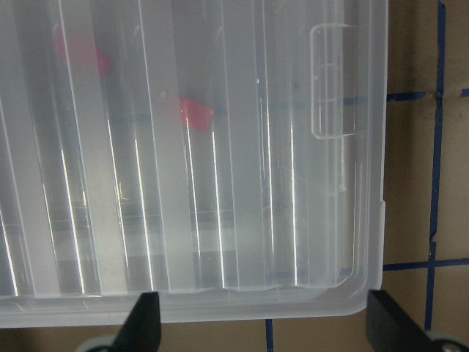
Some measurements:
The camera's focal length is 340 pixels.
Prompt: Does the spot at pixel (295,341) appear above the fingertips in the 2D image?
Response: No

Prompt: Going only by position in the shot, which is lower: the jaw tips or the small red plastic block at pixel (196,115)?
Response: The jaw tips

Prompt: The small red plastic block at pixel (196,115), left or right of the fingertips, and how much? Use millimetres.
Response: 55 millimetres to the left

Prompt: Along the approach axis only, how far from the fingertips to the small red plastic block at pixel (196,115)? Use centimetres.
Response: Around 21.0 centimetres

